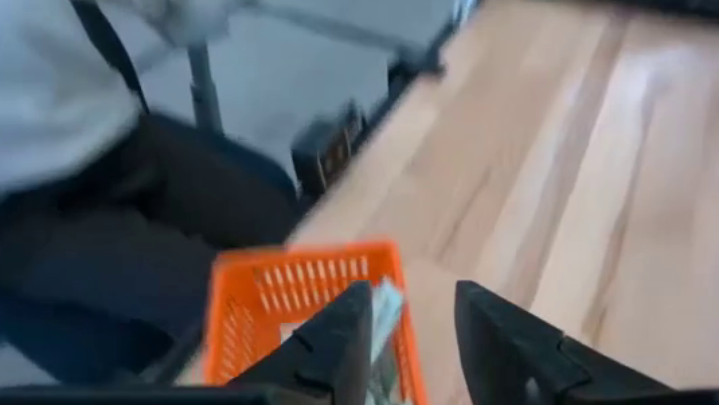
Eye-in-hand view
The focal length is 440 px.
Prompt: Are the gripper and the orange basket located at 276,287 aligned to within 2 inches? Return a boolean.
Response: false

Prompt: How far to go forward till I'm level with the orange basket located at 276,287? Answer in a sentence.
Response: Along the tool axis, the orange basket located at 276,287 sits beyond the tool tip by 6.2 inches.

